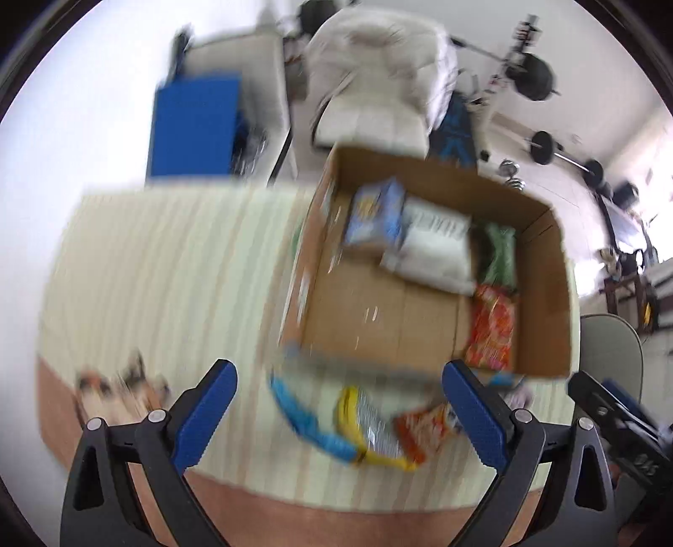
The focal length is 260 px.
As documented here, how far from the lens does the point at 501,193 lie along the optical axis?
0.317m

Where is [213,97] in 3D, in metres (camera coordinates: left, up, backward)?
(0.396, 0.590, -0.600)

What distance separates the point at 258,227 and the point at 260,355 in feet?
0.652

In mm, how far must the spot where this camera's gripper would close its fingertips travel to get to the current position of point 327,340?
209

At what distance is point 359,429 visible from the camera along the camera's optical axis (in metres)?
0.291

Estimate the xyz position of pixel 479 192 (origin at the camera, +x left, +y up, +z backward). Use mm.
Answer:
(-214, 134, -331)

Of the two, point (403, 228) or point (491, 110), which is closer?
point (403, 228)

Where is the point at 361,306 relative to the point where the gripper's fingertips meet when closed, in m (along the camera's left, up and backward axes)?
(-0.034, 0.000, -0.225)

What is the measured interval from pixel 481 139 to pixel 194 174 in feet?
5.698

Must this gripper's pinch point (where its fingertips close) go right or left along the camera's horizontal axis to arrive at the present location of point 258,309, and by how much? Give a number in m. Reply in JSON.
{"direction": "left", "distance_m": 0.114}

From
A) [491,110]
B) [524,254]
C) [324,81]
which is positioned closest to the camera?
[524,254]

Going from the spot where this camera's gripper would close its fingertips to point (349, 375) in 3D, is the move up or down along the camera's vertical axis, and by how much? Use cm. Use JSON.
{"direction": "down", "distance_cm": 9.2}

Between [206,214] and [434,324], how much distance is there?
41.3 cm

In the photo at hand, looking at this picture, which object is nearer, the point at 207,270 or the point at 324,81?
the point at 207,270

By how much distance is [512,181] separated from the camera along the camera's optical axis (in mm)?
1227

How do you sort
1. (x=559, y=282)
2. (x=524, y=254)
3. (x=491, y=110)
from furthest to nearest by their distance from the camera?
(x=491, y=110) → (x=524, y=254) → (x=559, y=282)

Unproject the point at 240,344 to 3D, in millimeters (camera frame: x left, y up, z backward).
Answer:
(137, -89, -341)

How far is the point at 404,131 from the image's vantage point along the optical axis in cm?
88.3

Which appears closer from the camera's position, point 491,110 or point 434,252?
point 434,252

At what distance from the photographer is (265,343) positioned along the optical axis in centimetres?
34.3

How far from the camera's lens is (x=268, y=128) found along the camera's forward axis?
820 mm

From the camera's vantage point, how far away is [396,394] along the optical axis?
0.322 m

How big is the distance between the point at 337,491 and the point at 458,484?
19.2 centimetres

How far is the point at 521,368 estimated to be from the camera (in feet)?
0.987

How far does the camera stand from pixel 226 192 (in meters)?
0.414

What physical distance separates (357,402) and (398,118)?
3.486 ft

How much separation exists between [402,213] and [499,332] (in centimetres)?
22.3
